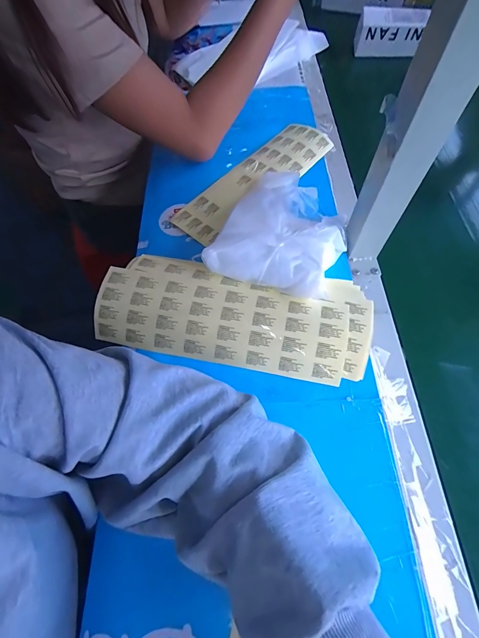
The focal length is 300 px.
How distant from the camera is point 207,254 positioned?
0.360m

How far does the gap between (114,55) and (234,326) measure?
36.8cm

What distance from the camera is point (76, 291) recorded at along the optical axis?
92.7cm

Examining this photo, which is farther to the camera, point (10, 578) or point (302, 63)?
point (302, 63)

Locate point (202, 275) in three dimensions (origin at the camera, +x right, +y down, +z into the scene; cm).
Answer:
(-4.7, -5.5, 37.7)

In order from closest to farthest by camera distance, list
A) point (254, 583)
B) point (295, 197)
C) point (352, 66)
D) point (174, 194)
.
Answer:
point (254, 583), point (295, 197), point (174, 194), point (352, 66)

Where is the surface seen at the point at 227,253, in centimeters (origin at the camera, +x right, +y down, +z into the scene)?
(-1.4, -7.7, 35.3)

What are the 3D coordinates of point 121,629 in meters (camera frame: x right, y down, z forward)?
(-0.099, 0.260, 0.250)

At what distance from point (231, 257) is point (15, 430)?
255 mm

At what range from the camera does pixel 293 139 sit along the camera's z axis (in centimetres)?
50.8

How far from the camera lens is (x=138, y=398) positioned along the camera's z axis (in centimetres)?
22.2

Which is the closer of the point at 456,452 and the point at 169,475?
the point at 169,475

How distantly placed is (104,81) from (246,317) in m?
0.363

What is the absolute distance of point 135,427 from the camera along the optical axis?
0.218 metres

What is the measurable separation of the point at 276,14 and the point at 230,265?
1.169 feet

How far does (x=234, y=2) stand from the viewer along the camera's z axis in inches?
27.05

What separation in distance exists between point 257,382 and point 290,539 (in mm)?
166

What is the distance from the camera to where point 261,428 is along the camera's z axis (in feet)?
0.815

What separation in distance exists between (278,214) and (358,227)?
101mm

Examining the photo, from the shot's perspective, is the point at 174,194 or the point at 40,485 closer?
the point at 40,485

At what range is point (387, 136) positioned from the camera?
28.7 centimetres

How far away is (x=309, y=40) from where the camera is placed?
25.67 inches

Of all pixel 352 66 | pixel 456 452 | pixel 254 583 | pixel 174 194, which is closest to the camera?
pixel 254 583
